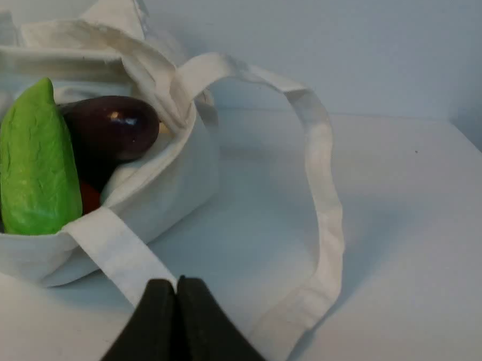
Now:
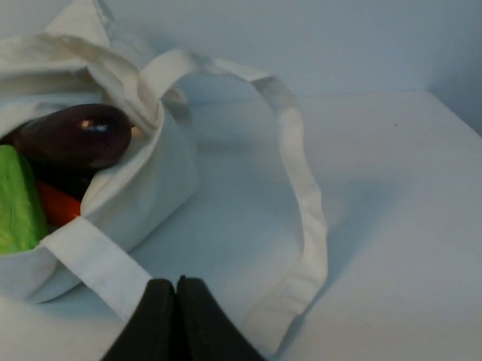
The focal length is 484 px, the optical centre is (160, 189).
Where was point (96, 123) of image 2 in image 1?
[125, 116]
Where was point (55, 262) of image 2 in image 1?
[74, 249]
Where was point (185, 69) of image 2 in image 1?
[221, 73]
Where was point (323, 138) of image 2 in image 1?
[344, 155]
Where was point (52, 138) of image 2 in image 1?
[80, 125]
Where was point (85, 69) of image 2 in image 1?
[119, 61]
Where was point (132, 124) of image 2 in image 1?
[160, 121]
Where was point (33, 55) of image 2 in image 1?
[69, 40]
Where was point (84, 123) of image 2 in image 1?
[114, 114]
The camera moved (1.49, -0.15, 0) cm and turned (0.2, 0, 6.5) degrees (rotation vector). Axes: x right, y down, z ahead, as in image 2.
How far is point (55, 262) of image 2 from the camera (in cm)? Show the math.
Same point in image 1: (74, 249)
Lens distortion: small
Without the rotation = (74, 249) rotated by (-0.2, 0, -6.5) degrees = (81, 260)
Disparity in x = 81 − 55 = 26 px
Pixels from centre = 81 − 160 = -79 px
Depth = (focal length × move right − pixels from centre × move ahead) ÷ disparity = (484 × 1.49 − (-79) × 0) ÷ 26 = (721.16 − 0) ÷ 26 = 721.16 ÷ 26 = 27.7 cm
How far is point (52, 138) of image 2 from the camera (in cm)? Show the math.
Same point in image 1: (80, 125)
Lens distortion: small
Without the rotation = (80, 125) rotated by (-0.2, 0, -6.5) degrees = (73, 136)
Disparity in x = 73 − 52 = 21 px
Pixels from centre = 73 − 160 = -87 px
Depth = (focal length × move right − pixels from centre × move ahead) ÷ disparity = (484 × 1.49 − (-87) × 0) ÷ 21 = (721.16 − 0) ÷ 21 = 721.16 ÷ 21 = 34.3 cm
